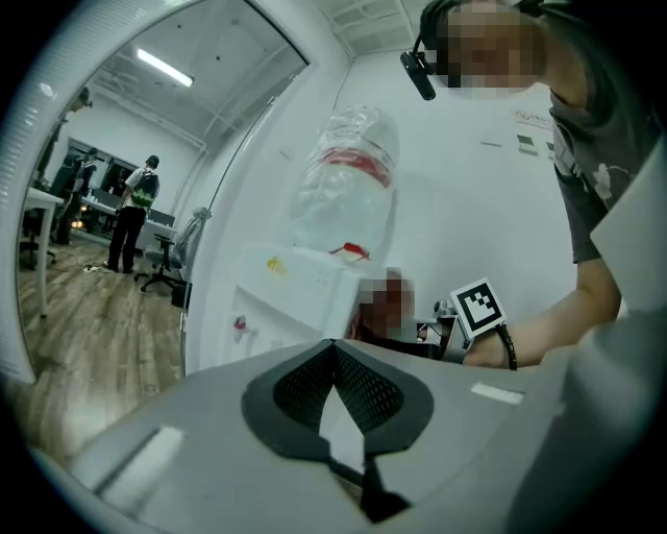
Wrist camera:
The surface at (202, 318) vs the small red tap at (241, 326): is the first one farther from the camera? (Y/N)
Y
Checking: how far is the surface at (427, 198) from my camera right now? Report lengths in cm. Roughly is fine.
That's 43 centimeters.
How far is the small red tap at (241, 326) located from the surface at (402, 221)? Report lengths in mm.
About 512 millimeters.
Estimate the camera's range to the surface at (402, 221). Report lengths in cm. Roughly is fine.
The depth is 47 centimeters.
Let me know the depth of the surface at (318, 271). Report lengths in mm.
The depth is 227 millimeters.
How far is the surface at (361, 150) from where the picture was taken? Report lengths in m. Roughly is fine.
About 0.30 meters from the camera.
